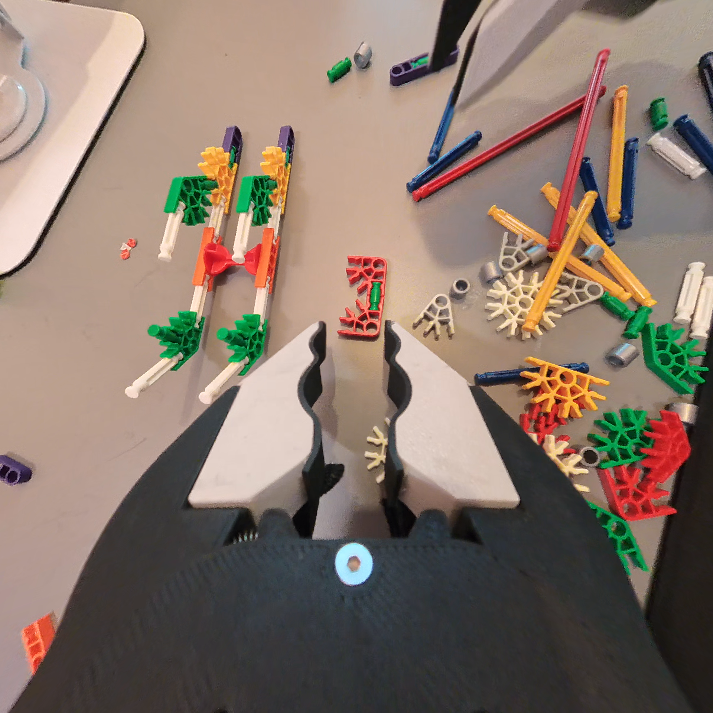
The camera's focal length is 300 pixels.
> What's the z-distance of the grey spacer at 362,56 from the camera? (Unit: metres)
0.197
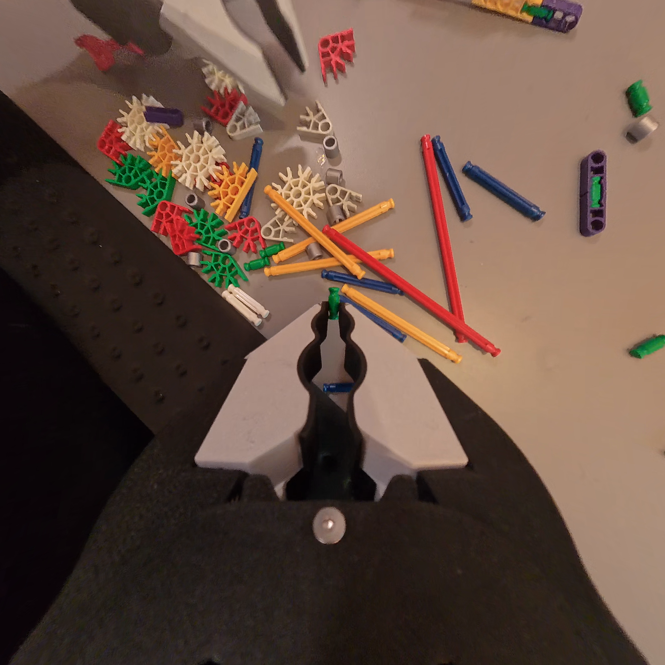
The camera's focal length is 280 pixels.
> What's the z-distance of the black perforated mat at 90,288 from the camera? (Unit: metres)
0.191
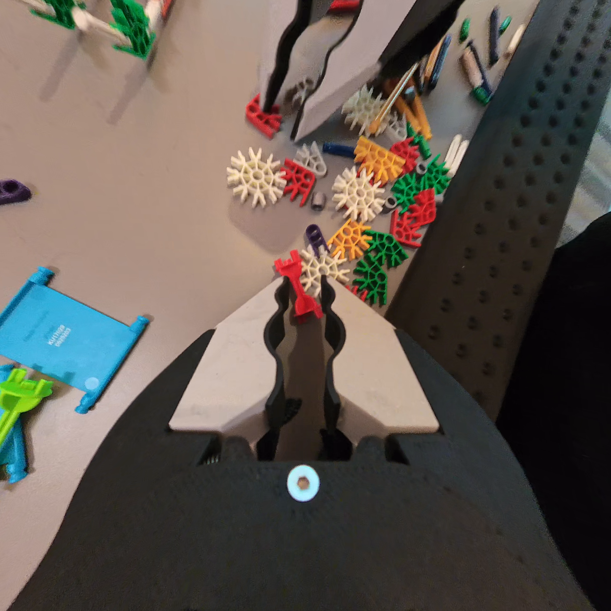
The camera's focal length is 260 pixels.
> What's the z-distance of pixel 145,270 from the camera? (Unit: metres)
0.149
